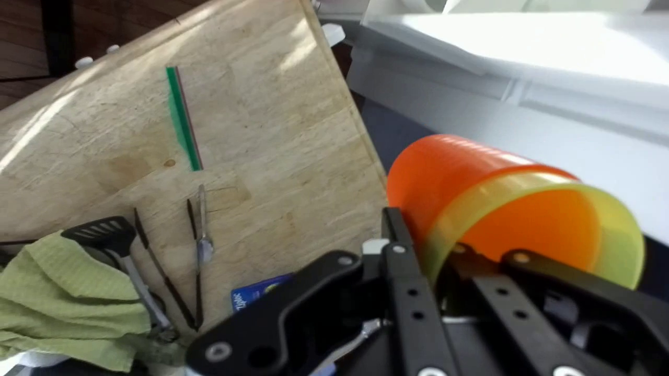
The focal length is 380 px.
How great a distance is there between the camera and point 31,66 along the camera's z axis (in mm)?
1235

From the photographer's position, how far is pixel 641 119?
2.153 feet

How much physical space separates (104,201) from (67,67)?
0.891 meters

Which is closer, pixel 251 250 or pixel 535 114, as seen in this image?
pixel 251 250

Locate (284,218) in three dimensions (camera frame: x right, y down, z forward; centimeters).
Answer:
(-10.2, 5.4, 73.6)

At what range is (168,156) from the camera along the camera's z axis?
622mm

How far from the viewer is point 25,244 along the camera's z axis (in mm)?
606

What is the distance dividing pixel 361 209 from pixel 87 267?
0.492 meters

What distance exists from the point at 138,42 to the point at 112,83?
0.232ft

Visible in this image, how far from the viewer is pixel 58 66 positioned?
4.022ft

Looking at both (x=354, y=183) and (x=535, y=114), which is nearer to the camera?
(x=354, y=183)

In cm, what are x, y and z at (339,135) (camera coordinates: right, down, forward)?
(0.4, -10.1, 70.3)

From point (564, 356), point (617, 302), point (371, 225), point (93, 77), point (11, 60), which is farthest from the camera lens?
point (11, 60)

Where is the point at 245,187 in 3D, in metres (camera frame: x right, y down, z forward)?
(-0.164, -0.006, 0.685)

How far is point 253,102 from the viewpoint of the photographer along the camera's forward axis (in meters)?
0.630

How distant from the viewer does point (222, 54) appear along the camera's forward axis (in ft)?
1.925

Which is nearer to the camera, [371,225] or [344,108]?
[344,108]

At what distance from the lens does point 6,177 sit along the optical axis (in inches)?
22.17

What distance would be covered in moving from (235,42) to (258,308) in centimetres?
56.8

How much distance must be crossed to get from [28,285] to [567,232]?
72.2 cm

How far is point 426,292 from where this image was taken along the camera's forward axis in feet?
0.321

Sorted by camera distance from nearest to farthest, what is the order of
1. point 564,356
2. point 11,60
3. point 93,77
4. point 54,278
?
point 564,356, point 93,77, point 54,278, point 11,60

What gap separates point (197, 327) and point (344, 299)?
0.741m
